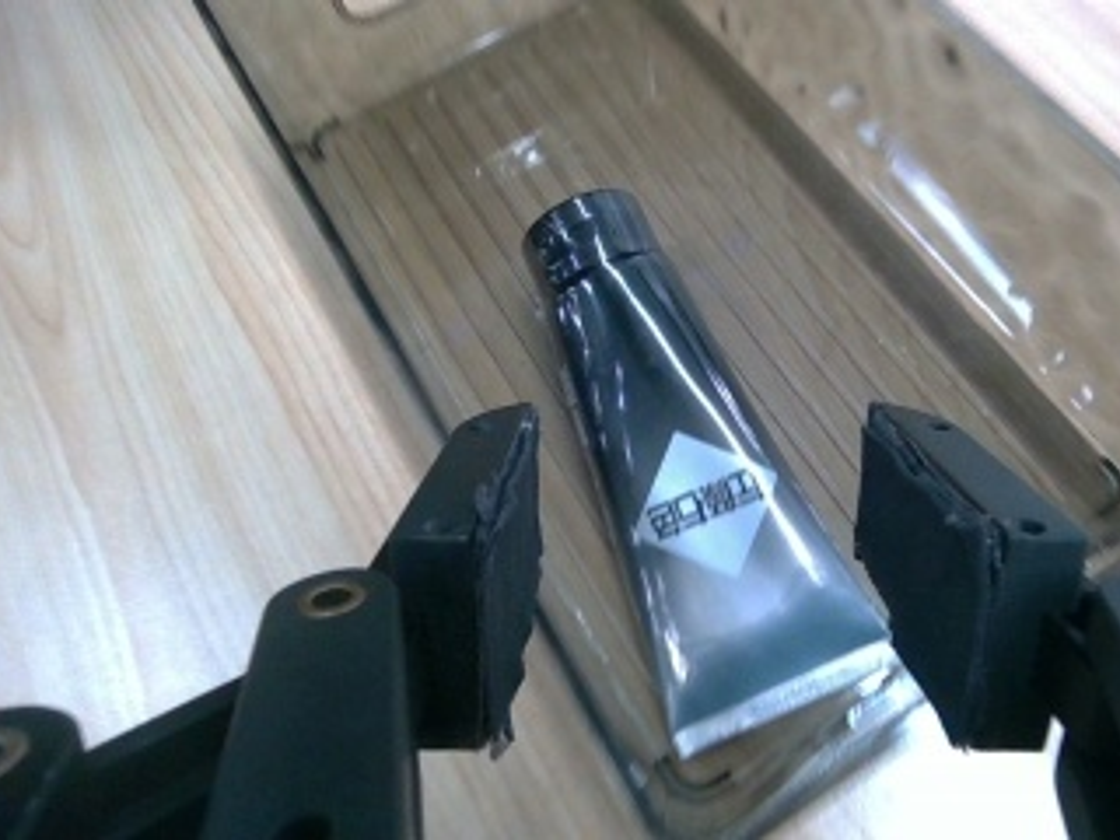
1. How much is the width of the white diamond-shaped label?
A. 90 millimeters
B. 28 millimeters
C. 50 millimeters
B.
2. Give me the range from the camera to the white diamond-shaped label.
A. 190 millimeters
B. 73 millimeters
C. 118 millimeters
A.
